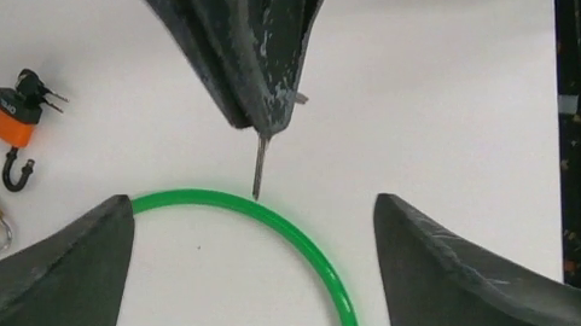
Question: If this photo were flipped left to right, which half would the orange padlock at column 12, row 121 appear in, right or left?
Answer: right

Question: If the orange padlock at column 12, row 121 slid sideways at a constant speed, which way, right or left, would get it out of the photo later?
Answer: right

